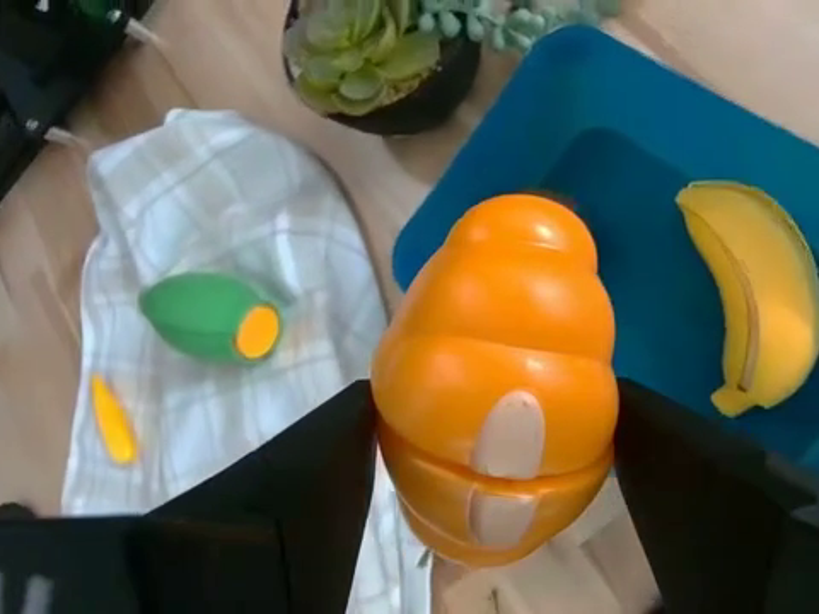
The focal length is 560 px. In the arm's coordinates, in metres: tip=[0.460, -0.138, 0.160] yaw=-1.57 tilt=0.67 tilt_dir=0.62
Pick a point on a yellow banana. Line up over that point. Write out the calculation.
Yellow banana: at (760, 307)
Going straight down, the gripper lands at: (501, 401)
Offset right in the image ≈ 0.057 m
Offset up in the image ≈ 0.035 m
Image right, in the arm's axes = (cos(yaw), sin(yaw)) = (cos(-1.57), sin(-1.57)) = (0.001, -1.000)
Image up, in the arm's axes = (-sin(yaw), cos(yaw)) = (1.000, 0.001)
Move = offset right * image right + offset up * image up = 0.057 * (0.001, -1.000) + 0.035 * (1.000, 0.001) = (0.035, -0.057) m
Goal = tip + move = (0.460, -0.138) + (0.035, -0.057) = (0.495, -0.195) m
Distance to move = sqrt(0.035^2 + (-0.057)^2) = 0.067 m
Lined up before moving (within 0.02 m)? 0.067 >= 0.02, so no
